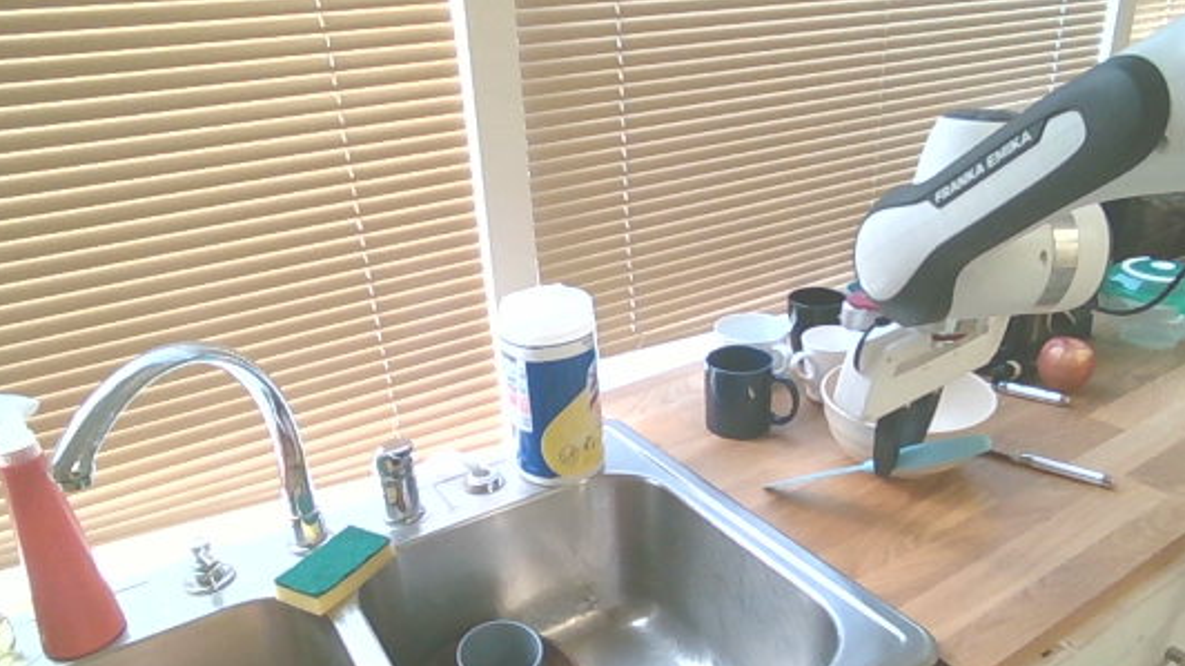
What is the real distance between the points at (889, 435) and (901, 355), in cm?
11.3
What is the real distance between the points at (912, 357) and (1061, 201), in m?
0.280
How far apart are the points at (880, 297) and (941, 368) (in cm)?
20.9
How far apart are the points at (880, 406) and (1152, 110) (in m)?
0.360
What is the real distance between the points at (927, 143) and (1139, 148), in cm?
25.5
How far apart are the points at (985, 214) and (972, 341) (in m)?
0.303
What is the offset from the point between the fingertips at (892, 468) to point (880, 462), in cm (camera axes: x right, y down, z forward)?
-1.5, -0.8, -1.4
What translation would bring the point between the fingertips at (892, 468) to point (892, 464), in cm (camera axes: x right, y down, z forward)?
-0.9, -0.8, -2.6
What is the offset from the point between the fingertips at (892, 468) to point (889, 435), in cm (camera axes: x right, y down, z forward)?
-1.6, -3.7, -4.1
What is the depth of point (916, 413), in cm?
83.4
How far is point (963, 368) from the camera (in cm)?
82.0
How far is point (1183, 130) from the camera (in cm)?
44.1
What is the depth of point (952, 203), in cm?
55.9
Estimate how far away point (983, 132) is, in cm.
66.1
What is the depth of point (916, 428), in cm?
83.9
